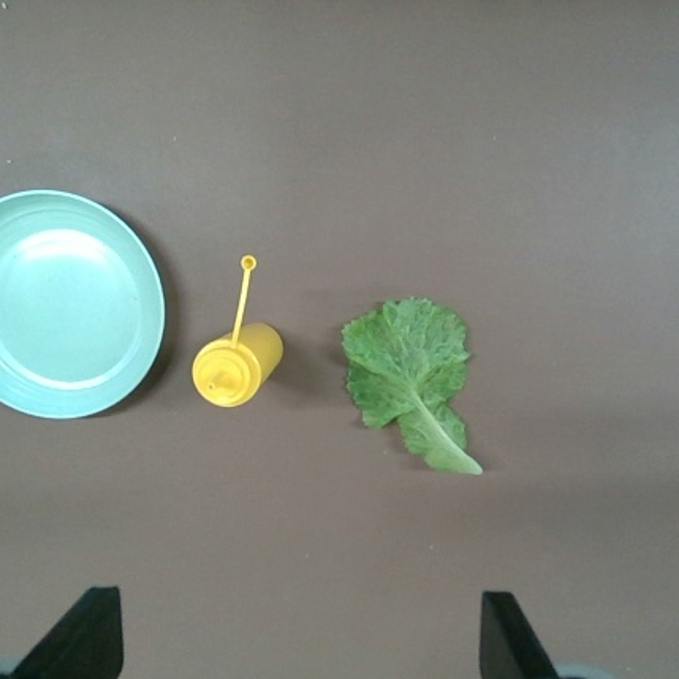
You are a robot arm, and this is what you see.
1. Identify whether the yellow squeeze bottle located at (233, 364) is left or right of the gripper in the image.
left
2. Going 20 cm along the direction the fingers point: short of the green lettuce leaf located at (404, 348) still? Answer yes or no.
yes
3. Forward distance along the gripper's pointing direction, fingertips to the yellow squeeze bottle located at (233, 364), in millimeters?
254 mm
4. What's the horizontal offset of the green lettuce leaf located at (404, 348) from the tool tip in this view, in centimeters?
6.4 cm to the right
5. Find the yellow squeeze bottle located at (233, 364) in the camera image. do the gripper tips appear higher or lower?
lower
